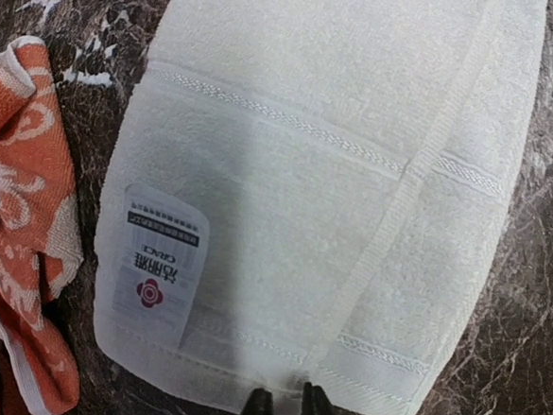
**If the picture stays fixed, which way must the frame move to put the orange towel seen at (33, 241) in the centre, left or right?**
Left

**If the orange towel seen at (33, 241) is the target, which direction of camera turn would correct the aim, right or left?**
Left

